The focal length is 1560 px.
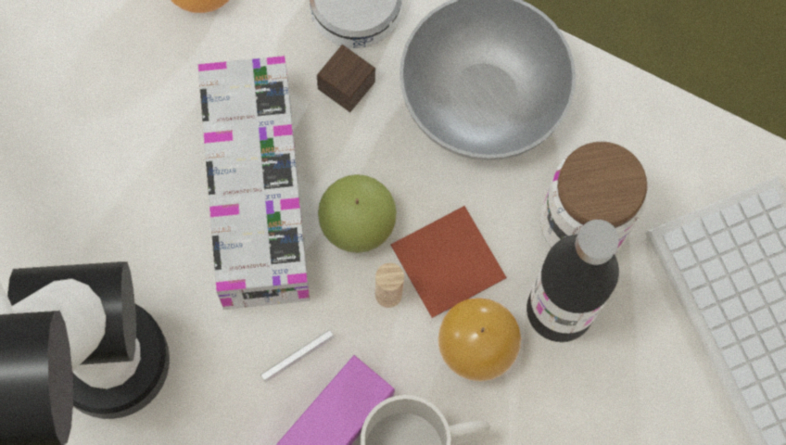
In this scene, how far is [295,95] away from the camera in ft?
4.66

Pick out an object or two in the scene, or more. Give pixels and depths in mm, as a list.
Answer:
- tile (448, 261): 1375 mm
- bottle (575, 283): 1204 mm

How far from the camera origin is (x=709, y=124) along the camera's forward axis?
1.42 meters

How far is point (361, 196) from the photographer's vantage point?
1.33m

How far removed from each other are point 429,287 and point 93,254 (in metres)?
0.30

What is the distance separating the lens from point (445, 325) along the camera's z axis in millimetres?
1312

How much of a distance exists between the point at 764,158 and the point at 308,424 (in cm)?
47.9

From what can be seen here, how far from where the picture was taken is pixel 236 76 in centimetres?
134.8

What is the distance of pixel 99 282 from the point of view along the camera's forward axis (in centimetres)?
114.1

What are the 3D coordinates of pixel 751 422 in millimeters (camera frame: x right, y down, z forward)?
(306, 171, 1330)

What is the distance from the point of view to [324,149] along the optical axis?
1.41m

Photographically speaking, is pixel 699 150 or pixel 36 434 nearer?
pixel 36 434

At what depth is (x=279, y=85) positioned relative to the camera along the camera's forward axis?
53.02 inches

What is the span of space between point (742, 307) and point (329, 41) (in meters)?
0.44

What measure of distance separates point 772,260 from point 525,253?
217 mm

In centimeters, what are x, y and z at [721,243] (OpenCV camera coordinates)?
(28.9, 1.8, 137.0)

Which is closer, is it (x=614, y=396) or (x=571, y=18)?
(x=614, y=396)

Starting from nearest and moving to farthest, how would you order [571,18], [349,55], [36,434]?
[36,434] → [349,55] → [571,18]
